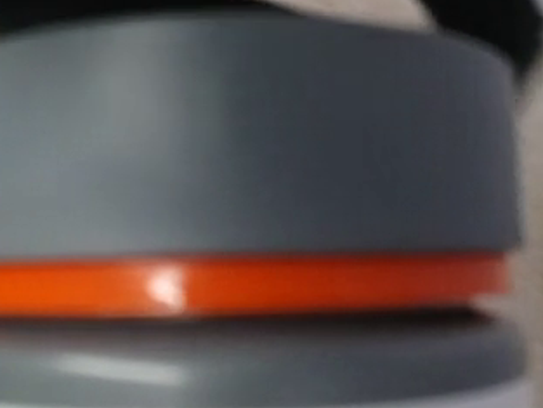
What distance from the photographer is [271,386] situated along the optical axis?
50 millimetres

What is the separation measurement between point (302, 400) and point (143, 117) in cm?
1.9

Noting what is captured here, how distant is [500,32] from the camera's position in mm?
107

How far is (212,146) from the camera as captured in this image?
0.171 feet

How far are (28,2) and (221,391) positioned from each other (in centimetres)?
7.9

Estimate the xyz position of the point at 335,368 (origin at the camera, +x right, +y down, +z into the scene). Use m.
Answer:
(0.004, 0.010, 0.051)

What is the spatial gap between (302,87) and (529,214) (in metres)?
0.475

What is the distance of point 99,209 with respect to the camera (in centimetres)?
5.3

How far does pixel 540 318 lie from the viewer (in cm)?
44.9

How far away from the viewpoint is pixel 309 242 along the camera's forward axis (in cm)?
5.3

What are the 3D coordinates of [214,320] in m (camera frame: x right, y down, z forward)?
(-0.003, 0.007, 0.054)

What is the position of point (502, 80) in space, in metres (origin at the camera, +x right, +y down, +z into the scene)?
(0.018, -0.010, 0.069)

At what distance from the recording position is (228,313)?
5.3 cm

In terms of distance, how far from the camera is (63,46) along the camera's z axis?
56mm

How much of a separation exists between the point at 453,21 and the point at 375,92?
56 mm

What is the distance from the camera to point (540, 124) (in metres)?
0.565
